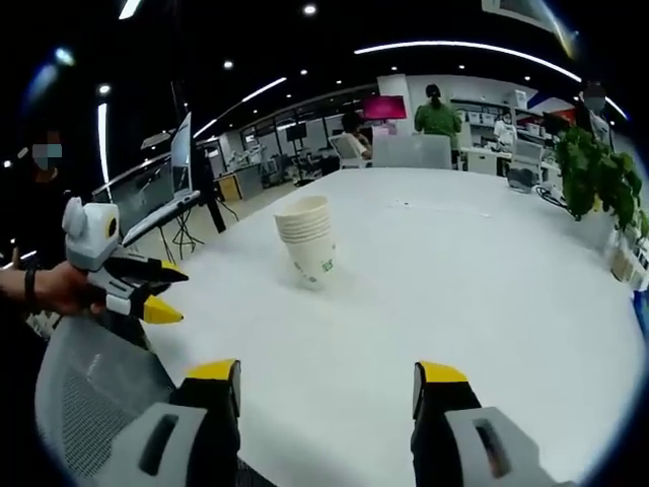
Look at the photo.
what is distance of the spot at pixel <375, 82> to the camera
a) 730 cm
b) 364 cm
b
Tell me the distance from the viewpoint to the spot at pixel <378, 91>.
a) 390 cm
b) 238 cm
a
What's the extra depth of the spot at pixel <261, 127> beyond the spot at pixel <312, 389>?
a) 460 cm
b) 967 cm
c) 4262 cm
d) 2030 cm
a
